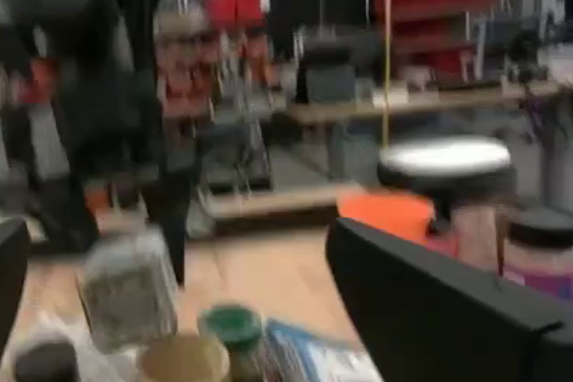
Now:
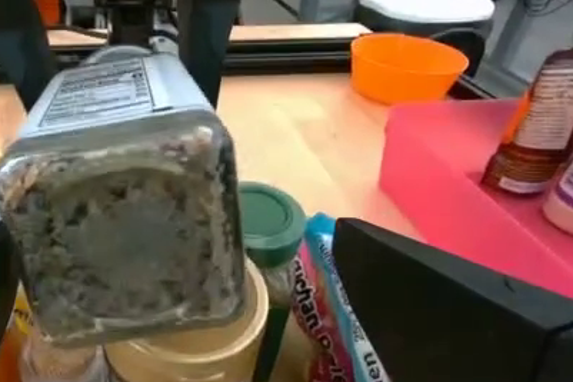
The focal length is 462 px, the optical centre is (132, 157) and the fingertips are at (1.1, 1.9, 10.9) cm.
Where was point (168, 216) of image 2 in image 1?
[139, 290]
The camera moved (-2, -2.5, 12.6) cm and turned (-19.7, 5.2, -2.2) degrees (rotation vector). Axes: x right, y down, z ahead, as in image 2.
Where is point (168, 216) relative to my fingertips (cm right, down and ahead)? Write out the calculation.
Match in image 1: (139, 290)
Lens distortion: small
Without the rotation = (139, 290) rotated by (19.7, -5.2, 2.2) degrees = (95, 127)
Disparity in y = 127 - 216 = -89 px
Pixels from centre = 127 - 157 = -30 px
Depth = (focal length * move down - pixels from centre * move ahead) / disparity = (462 * (-2.5) - (-30) * 12.6) / (-89) = (-1155 - (-378)) / (-89) = -777 / (-89) = 8.7 cm
Right of the camera = (x - centre x) * depth / focal length = (168 - 132) * 8.7 / 462 = 0.7 cm
Down from the camera = (y - centre y) * depth / focal length = (216 - 157) * 8.7 / 462 = 1.1 cm
Offset = (right, down, depth) - fingertips = (0.7, 1.1, 8.7) - (1.1, 1.9, 10.9) = (-0.4, -0.8, -2.2) cm
Would closing now pinch that exact spot? maybe
